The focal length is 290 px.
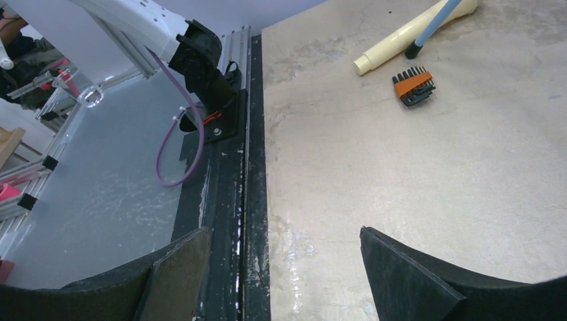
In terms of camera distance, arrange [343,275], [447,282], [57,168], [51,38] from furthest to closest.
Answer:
[51,38] → [57,168] → [343,275] → [447,282]

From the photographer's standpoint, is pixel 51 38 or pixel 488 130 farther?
pixel 51 38

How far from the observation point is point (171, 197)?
18.58 inches

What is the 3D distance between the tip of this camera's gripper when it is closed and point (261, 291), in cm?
21.8

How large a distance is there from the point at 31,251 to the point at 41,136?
1866mm

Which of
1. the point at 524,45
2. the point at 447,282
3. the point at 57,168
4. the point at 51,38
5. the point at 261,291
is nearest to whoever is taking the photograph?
the point at 447,282

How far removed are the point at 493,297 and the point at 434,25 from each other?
446 millimetres

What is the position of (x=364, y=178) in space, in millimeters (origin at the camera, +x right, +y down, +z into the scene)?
(96, 19, 367)

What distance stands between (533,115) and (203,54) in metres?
0.450

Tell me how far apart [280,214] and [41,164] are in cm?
66.4

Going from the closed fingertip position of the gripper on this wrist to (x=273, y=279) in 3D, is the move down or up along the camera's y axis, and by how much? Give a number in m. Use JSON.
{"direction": "down", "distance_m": 0.098}

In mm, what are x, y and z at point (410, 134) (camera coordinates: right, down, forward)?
(161, -38, 380)

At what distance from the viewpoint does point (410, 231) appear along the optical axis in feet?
1.011

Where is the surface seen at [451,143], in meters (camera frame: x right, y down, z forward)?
(0.198, -0.025, 0.350)

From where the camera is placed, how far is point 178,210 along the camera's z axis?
0.448 m

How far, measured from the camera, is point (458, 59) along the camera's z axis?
425 mm

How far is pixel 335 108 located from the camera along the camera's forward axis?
46.2 cm

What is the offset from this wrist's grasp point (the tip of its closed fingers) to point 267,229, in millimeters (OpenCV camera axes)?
(-26, 49, 233)

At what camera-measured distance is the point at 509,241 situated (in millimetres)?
269

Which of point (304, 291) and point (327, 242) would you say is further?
point (327, 242)

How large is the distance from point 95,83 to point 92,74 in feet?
0.094

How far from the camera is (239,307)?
32.8 centimetres

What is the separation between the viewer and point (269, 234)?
0.373 m

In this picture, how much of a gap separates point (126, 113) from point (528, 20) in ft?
2.677

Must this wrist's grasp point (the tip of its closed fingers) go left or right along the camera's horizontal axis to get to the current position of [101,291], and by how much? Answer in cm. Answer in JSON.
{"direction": "left", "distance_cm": 3.8}

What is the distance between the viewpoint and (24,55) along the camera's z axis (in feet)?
4.606
